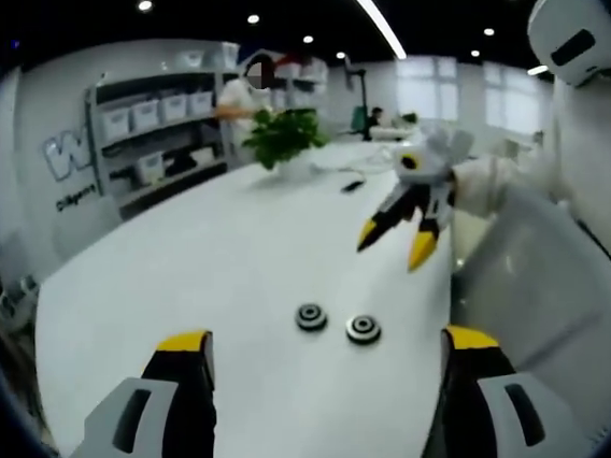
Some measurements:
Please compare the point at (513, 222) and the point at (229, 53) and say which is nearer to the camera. the point at (513, 222)
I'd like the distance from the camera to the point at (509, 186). 0.243 m
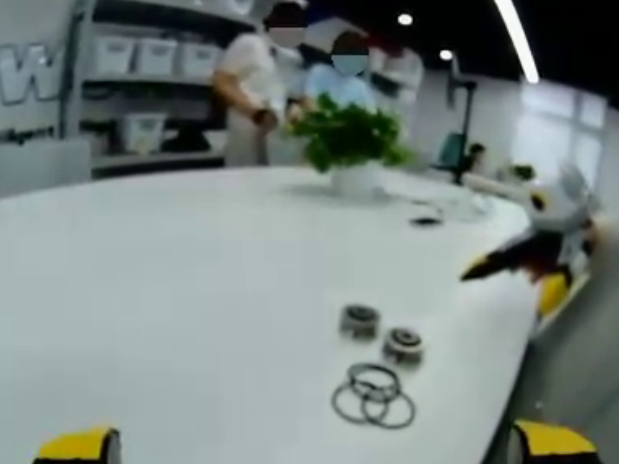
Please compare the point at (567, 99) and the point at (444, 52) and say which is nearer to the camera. the point at (567, 99)
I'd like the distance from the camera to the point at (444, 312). 0.408 m
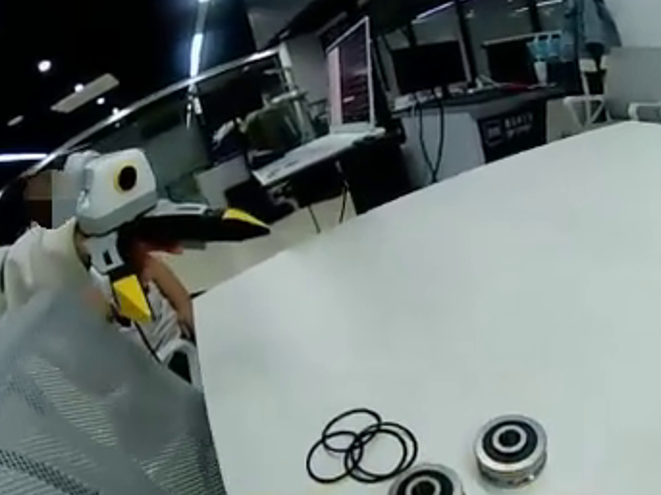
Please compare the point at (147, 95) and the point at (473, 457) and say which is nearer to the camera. the point at (473, 457)
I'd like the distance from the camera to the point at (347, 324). 0.402 m
